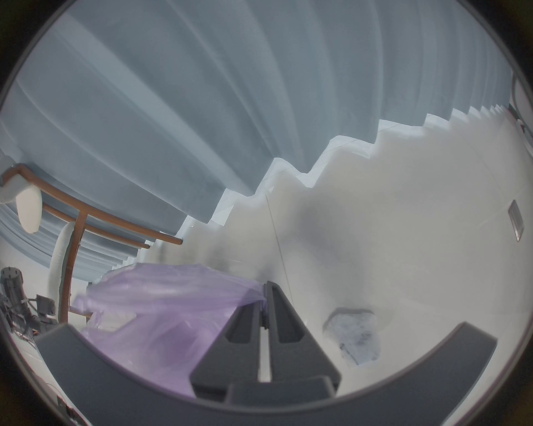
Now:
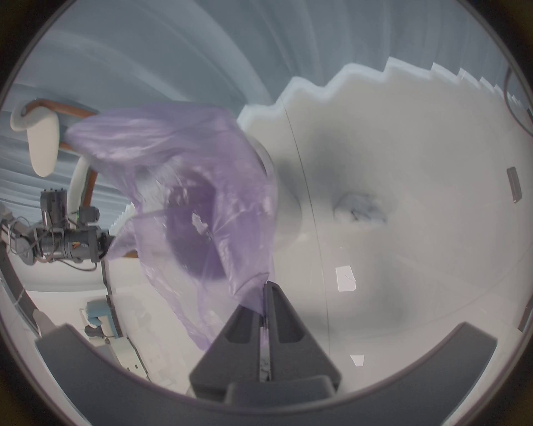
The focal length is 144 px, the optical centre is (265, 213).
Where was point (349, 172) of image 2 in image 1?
[339, 287]
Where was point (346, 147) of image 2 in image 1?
[336, 256]
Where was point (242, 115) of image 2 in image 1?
[220, 205]
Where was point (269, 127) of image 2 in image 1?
[249, 221]
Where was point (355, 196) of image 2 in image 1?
[345, 318]
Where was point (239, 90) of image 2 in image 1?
[216, 177]
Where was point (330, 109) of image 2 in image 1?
[316, 202]
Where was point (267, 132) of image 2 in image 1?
[247, 228]
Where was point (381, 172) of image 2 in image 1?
[376, 286]
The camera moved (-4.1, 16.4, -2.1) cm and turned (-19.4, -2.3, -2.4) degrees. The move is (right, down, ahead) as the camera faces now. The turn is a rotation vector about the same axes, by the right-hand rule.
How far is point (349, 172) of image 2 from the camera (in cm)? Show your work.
In image 1: (339, 287)
Lens distortion: too large to triangulate
Depth by eye ≈ 30.7 cm
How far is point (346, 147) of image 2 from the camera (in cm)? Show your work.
In image 1: (336, 256)
Lens distortion: too large to triangulate
Depth by eye ≈ 31.1 cm
